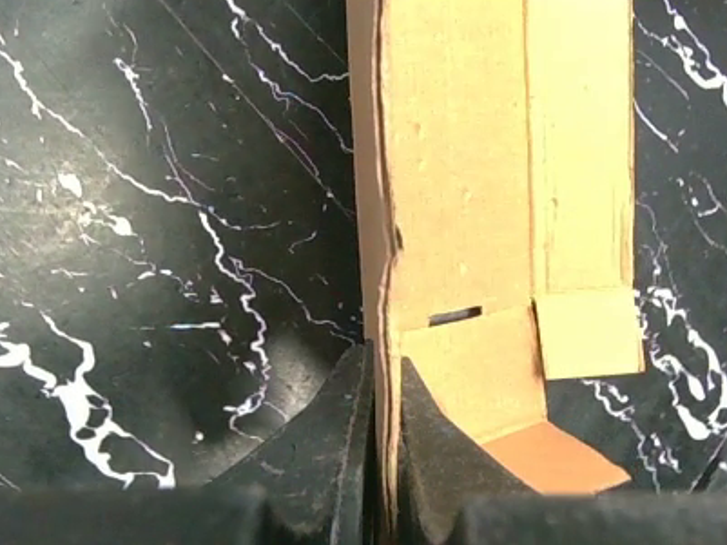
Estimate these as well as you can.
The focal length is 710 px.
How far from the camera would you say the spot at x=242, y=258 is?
0.273 m
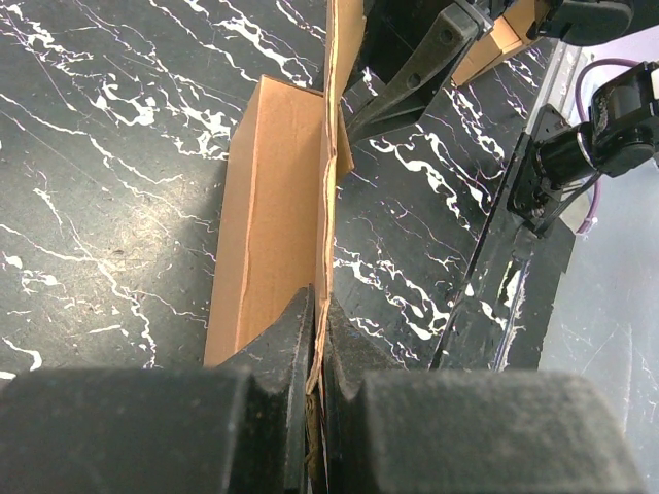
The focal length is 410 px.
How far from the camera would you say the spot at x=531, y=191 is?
0.485 m
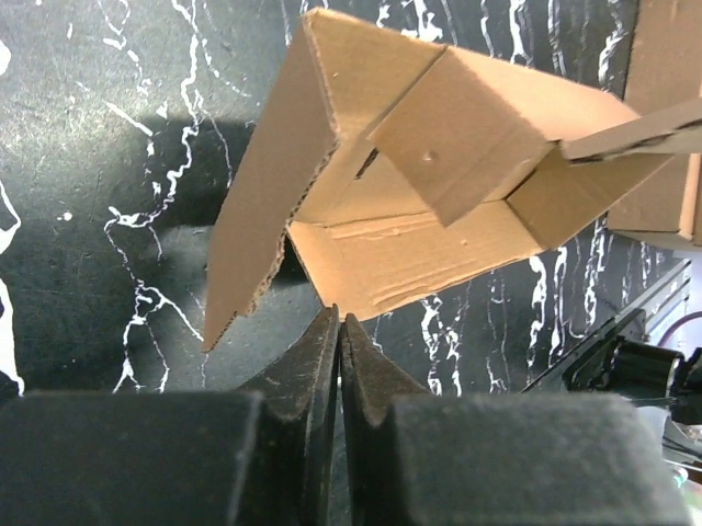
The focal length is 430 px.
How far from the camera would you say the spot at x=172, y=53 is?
0.162 m
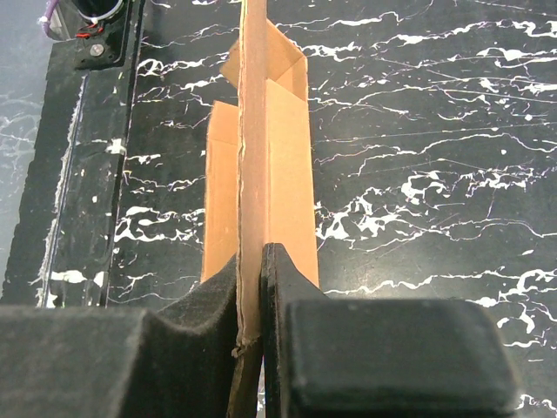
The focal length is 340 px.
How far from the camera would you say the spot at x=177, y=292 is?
0.343 m
